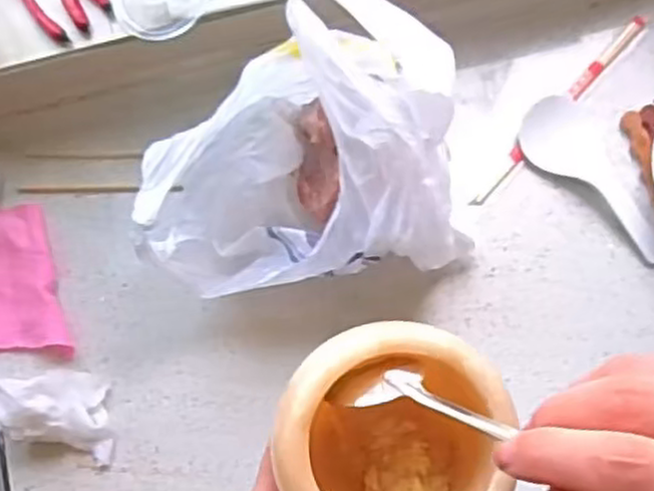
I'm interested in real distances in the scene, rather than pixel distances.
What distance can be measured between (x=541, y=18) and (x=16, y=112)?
50.9 centimetres

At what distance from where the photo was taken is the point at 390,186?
58.7 cm

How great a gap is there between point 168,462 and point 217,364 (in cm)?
10.0

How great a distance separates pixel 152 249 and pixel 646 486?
0.454m

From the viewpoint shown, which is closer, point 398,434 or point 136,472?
point 398,434

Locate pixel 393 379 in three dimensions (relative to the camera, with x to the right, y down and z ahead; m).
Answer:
(0.026, 0.055, 0.296)

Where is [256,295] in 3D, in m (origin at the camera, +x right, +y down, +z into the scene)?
(-0.066, 0.050, 0.689)

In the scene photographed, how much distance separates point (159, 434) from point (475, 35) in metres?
0.481

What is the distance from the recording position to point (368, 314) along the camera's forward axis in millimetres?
688

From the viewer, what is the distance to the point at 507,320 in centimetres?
66.5

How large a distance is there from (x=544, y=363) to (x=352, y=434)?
0.352 metres

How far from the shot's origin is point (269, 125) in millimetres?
632

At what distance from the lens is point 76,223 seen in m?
0.712

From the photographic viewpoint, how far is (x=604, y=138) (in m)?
0.712

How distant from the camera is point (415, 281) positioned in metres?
0.681

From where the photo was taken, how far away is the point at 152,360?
67.7 centimetres

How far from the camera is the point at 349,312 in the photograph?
2.259 feet

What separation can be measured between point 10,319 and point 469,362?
20.62 inches

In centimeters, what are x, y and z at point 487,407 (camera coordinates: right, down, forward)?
(6.5, 6.7, 30.1)

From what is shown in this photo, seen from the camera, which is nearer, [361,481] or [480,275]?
[361,481]
